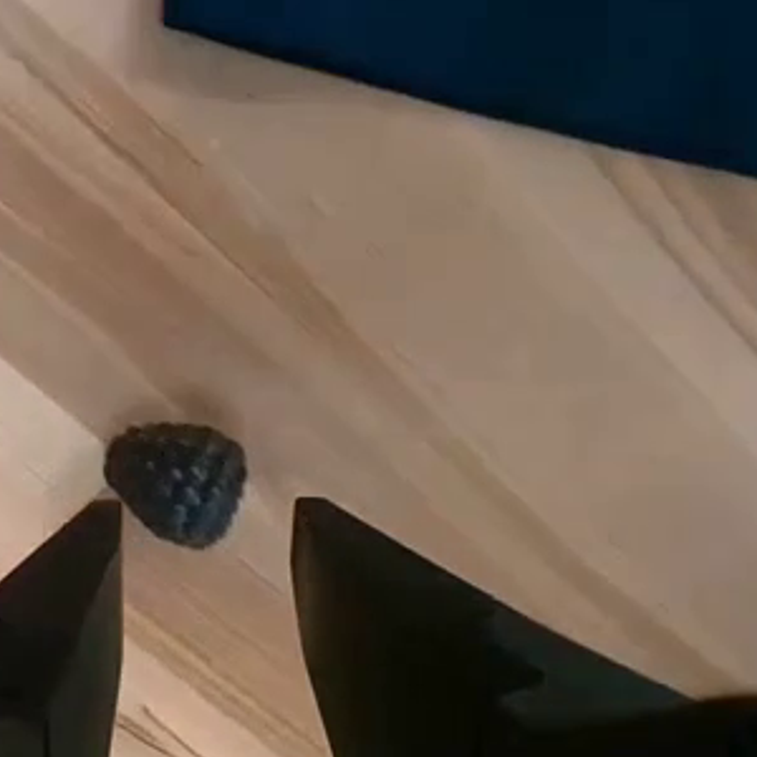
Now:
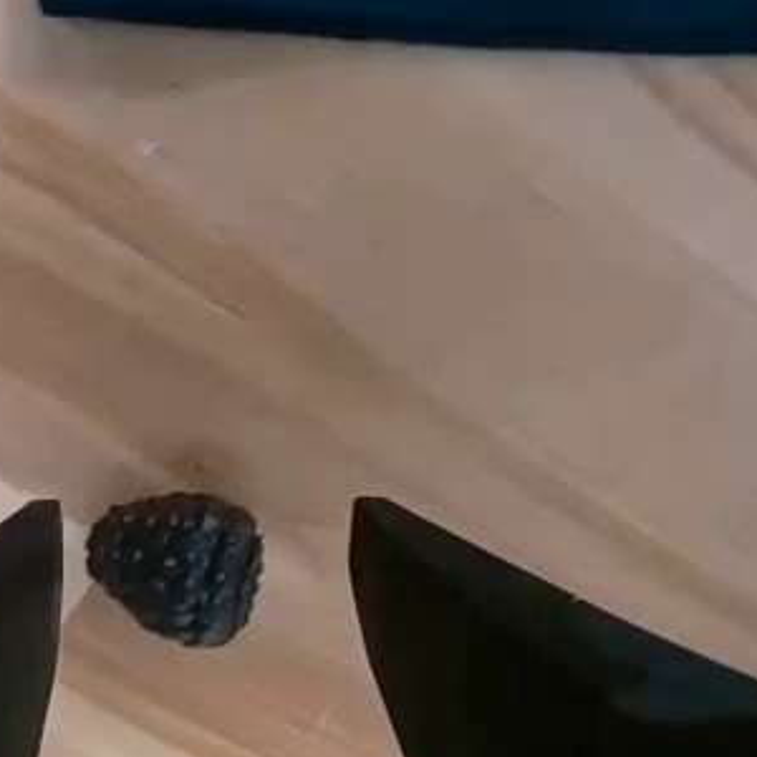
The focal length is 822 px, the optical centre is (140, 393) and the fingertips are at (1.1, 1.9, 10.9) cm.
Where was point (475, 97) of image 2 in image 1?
[467, 149]
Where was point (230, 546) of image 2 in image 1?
[226, 468]
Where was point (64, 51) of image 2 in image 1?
[167, 55]
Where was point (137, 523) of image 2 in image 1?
[150, 440]
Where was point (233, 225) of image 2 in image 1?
[271, 218]
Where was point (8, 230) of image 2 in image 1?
[95, 191]
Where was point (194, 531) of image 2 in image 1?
[199, 453]
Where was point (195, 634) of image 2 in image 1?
[184, 532]
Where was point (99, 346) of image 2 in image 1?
[148, 297]
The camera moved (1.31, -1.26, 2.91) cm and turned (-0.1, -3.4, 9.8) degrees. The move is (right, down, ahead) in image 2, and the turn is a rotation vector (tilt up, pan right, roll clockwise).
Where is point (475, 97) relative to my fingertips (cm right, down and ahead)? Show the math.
Same point in image 1: (467, 149)
Lens distortion: small, but there's too little parallax to triangulate reliably
Estimated depth: about 11.0 cm
Right of the camera = (x - centre x) * depth / focal length = (475 - 140) * 11.0 / 822 = 4.5 cm
Down from the camera = (y - centre y) * depth / focal length = (97 - 393) * 11.0 / 822 = -4.0 cm
From the fingertips = (right, down, depth) - fingertips = (4.5, -4.0, 11.0) - (1.1, 1.9, 10.9) = (3.4, -5.9, 0.1) cm
Is that point where the fingertips would close? no
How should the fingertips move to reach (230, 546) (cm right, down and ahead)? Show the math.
Same point in image 1: (226, 468)
Lens distortion: small
Without the rotation = (226, 468) rotated by (0.1, 3.4, -9.8) degrees = (287, 447)
Disparity in y = 447 - 546 = -99 px
Pixels from centre = 447 - 393 = 54 px
Depth = (focal length * move down - pixels from centre * move ahead) / disparity = (822 * (-1.26) - 54 * 2.91) / (-99) = (-1035.72 - 157.14) / (-99) = -1192.86 / (-99) = 12.0 cm
Right of the camera = (x - centre x) * depth / focal length = (230 - 140) * 12.0 / 822 = 1.3 cm
Down from the camera = (y - centre y) * depth / focal length = (546 - 393) * 12.0 / 822 = 2.2 cm
From the fingertips = (right, down, depth) - fingertips = (1.3, 2.2, 12.0) - (1.1, 1.9, 10.9) = (0.2, 0.3, 1.1) cm
Is that point where the fingertips would close? maybe
